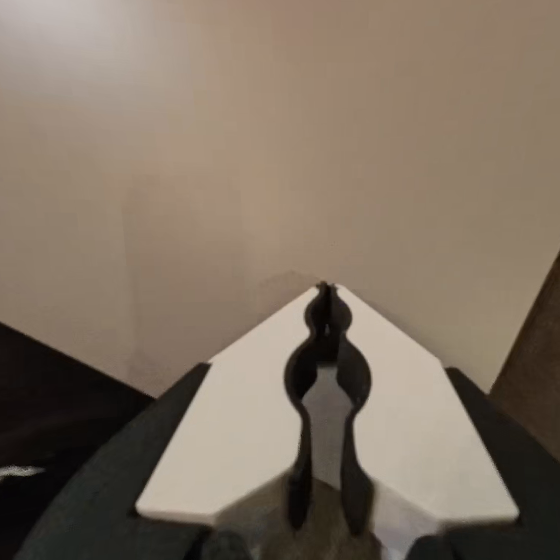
In this picture, how far from the camera is the surface at <106, 502>? In cm, please.
6.6 cm

What's the length of the vector from the surface at <43, 332> to the surface at <106, 502>? In cm, please.
15.7 cm

depth of the surface at <14, 127>
In cm, please.
20.5 cm

How far is it from the surface at <291, 7> over to the surface at <14, 127>? In cm, please.
13.1 cm

